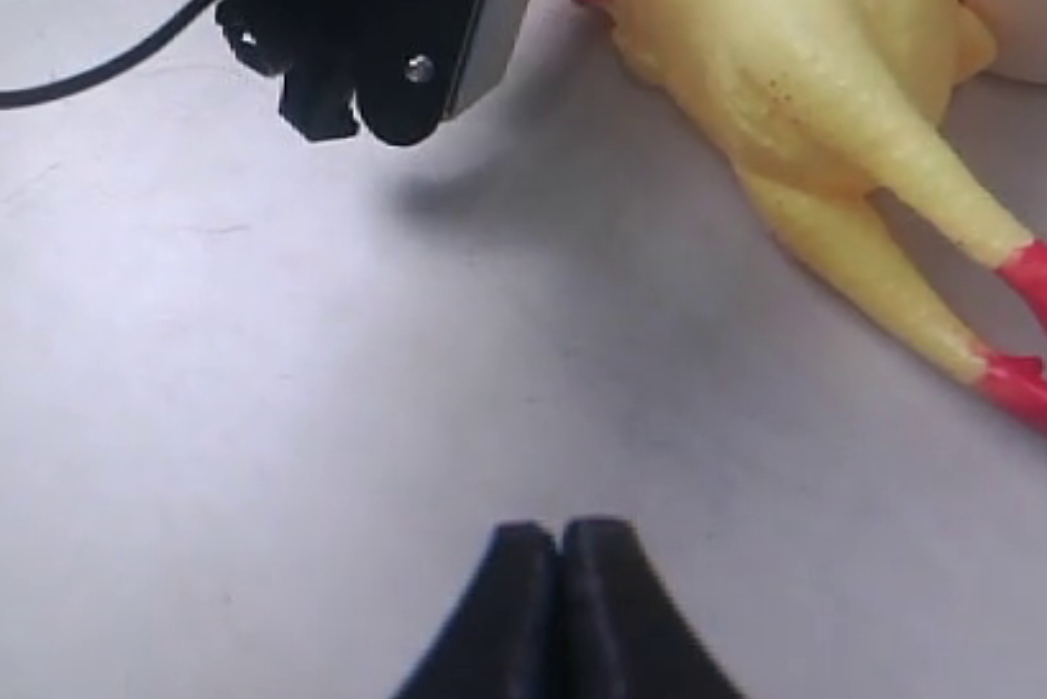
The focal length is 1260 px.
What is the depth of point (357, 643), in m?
0.385
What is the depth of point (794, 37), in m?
0.340
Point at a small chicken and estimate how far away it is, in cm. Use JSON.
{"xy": [810, 42], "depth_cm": 33.8}
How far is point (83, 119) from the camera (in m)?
0.486
